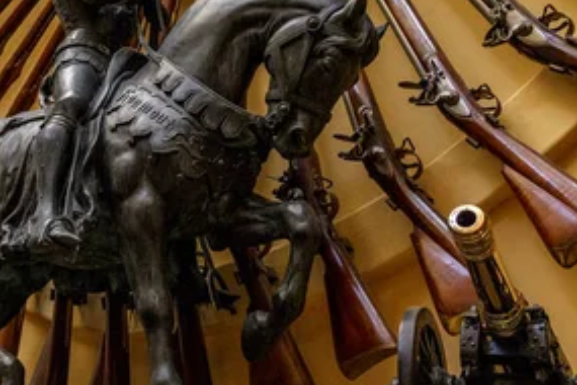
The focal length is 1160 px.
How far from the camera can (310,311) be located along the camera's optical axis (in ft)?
7.14

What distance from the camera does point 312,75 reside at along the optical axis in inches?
68.2

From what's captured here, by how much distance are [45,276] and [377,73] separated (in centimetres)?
75

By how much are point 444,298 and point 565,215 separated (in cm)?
23

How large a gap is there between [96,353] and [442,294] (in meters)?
0.94

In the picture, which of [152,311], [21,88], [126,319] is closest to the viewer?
[152,311]

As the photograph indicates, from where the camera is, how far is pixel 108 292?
2.06 m

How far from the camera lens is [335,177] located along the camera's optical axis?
2.22 metres

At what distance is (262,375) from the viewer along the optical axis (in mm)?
2089

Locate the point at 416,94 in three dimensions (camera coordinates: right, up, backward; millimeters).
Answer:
(234, 182, -2158)

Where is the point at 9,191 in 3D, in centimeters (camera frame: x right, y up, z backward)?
(-47, 0, -192)

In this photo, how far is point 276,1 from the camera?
5.94ft

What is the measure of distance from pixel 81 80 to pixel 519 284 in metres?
0.80

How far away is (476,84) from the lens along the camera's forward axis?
2091 millimetres

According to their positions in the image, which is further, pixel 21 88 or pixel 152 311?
pixel 21 88

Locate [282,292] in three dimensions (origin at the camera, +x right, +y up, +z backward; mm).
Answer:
(-10, -152, -1782)

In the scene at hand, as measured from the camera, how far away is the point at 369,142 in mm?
2022

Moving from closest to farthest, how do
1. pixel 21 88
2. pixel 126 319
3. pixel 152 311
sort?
pixel 152 311 < pixel 126 319 < pixel 21 88

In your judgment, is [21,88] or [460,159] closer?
[460,159]

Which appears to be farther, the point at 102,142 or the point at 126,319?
the point at 126,319

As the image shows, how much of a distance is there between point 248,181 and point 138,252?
21 centimetres

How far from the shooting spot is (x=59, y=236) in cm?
177

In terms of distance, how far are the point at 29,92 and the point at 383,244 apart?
104 centimetres
